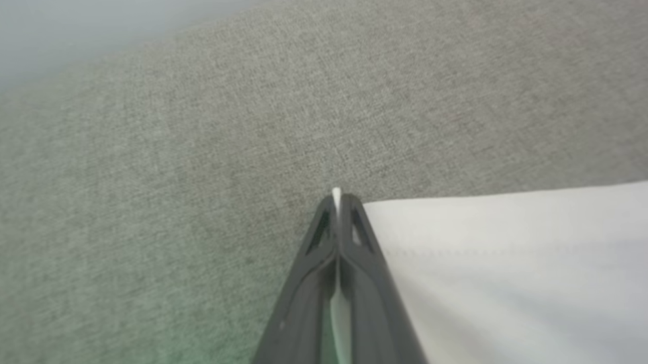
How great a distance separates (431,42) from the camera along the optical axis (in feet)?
0.362

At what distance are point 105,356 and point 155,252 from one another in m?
0.027

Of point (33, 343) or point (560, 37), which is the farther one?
point (560, 37)

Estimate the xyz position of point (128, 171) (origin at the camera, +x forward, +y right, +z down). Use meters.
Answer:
(0.097, -0.058, -0.003)

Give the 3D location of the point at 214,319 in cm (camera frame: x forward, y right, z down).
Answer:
(7.9, -2.7, 3.4)

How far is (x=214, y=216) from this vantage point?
90mm

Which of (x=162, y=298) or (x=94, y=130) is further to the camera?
(x=94, y=130)

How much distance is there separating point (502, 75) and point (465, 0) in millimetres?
37

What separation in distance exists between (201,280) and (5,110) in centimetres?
9.7

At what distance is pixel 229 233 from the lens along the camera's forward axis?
0.087 meters

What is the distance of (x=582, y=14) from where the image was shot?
0.111m

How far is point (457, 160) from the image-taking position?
0.301ft

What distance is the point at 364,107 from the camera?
0.102 meters

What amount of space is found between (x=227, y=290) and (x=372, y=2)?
0.363 feet

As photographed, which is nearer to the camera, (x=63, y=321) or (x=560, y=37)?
(x=63, y=321)

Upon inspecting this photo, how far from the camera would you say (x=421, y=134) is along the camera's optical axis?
0.096m

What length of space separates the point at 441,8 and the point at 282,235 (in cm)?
10.0

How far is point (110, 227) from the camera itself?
89 millimetres

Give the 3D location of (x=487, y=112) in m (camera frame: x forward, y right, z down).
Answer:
(0.097, 0.050, -0.021)

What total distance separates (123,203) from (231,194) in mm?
31

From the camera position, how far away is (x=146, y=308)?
80 mm
